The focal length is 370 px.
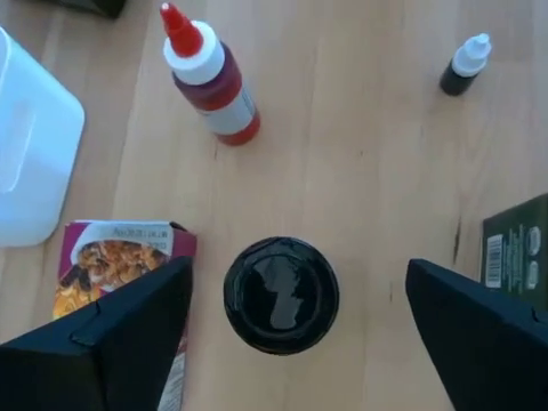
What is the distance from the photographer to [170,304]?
8.7cm

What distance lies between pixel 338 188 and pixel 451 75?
99 mm

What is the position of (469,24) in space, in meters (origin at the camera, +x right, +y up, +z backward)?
(0.135, 0.125, -0.258)

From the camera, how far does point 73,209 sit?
277mm

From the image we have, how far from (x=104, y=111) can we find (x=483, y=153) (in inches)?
10.92

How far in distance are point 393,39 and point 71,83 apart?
0.255 metres

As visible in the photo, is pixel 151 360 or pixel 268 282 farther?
pixel 268 282

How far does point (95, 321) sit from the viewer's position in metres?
0.065

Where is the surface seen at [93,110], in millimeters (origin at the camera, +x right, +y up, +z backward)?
(-145, 77, -292)

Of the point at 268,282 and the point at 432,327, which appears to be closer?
the point at 432,327

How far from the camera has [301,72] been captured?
0.888 ft

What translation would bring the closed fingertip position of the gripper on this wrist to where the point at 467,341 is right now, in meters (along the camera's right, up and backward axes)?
(0.034, -0.009, 0.030)

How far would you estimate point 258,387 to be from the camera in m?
0.232

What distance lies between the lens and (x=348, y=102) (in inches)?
10.25

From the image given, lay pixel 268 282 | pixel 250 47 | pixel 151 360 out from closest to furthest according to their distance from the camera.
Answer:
pixel 151 360 < pixel 268 282 < pixel 250 47

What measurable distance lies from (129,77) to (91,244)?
145mm

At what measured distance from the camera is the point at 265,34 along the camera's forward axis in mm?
281

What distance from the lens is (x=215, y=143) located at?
0.886 feet

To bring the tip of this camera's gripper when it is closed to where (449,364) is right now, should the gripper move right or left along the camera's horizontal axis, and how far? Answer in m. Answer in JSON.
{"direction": "right", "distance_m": 0.034}

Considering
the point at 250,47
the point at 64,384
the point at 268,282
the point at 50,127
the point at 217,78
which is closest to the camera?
the point at 64,384

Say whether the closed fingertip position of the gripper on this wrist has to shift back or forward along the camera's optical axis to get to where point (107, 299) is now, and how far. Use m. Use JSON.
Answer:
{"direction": "back", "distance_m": 0.035}

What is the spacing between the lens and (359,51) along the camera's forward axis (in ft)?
0.875

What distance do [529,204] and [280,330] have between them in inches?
5.26

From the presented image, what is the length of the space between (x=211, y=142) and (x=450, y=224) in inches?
6.73

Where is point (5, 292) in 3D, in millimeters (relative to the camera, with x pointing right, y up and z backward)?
(-205, -67, -272)

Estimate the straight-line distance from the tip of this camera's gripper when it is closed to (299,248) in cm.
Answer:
3.3

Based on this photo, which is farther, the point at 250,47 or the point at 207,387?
the point at 250,47
